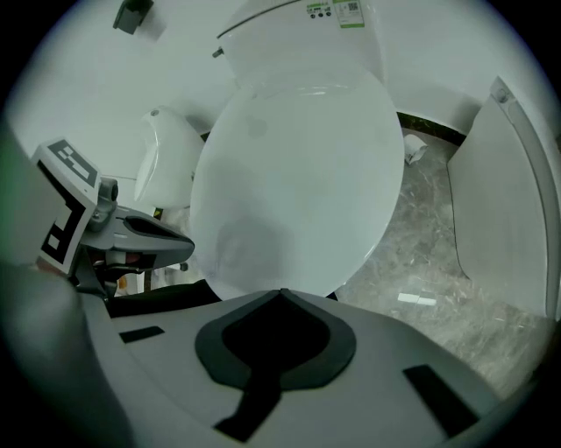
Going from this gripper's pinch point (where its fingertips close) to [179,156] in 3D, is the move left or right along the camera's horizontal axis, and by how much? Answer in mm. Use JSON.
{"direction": "left", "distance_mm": 632}

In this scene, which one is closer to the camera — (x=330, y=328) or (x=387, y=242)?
(x=330, y=328)

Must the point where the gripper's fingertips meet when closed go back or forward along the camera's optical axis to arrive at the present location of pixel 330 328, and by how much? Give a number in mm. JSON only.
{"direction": "back", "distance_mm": 55}

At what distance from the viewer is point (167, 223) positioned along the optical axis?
110.1cm

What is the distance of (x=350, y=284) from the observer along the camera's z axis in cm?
47.7

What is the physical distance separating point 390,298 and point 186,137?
138.8cm

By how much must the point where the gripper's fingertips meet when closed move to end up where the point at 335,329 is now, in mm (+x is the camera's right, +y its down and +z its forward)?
(32, -4, -57)

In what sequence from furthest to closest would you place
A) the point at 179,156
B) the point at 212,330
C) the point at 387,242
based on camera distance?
1. the point at 179,156
2. the point at 387,242
3. the point at 212,330

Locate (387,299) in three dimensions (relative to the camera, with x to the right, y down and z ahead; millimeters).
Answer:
(431, 305, 411)

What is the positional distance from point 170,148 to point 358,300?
1249mm

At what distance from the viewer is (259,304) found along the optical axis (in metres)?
0.08

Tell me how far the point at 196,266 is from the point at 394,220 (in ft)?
3.79

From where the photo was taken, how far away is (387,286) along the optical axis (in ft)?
1.38

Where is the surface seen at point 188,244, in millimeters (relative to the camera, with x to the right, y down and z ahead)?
(-116, 25, 145)

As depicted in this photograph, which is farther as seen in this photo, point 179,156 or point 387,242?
point 179,156

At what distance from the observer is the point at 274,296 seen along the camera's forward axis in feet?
0.31

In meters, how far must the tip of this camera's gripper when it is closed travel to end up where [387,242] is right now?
0.56

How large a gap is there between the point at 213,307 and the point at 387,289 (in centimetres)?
62.5

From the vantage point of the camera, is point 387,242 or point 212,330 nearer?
point 212,330

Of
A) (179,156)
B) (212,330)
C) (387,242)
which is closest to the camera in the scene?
(212,330)

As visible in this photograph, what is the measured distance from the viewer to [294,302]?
3.25 inches

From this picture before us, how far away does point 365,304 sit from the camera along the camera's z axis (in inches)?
17.27

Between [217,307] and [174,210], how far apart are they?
1423mm

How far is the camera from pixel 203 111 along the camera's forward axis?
725 mm

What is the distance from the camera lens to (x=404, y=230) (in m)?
0.43

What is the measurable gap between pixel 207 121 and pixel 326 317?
132.9cm

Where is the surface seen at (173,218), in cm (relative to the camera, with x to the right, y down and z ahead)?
(-103.0, -6.3, 106.7)
